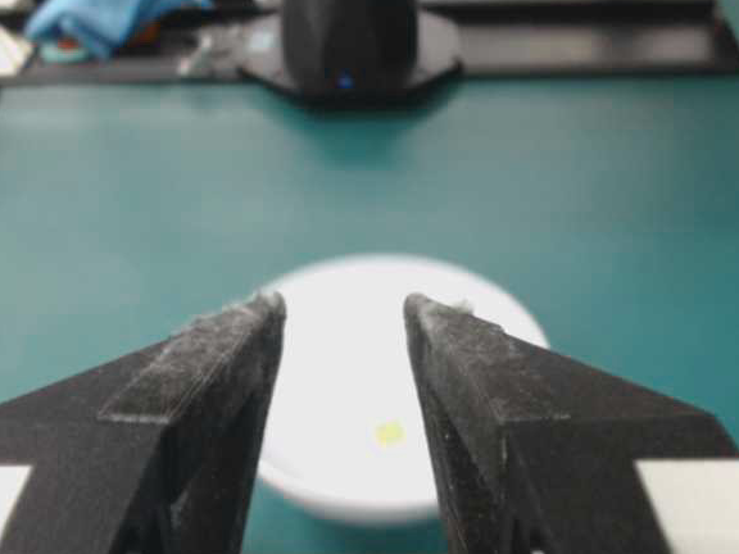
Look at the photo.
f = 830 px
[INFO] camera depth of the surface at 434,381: 0.129 metres
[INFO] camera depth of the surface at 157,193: 0.595 metres
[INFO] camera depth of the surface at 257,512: 0.387 metres
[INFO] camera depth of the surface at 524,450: 0.081 metres
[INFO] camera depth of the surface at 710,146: 0.652 metres
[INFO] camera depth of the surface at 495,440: 0.091 metres
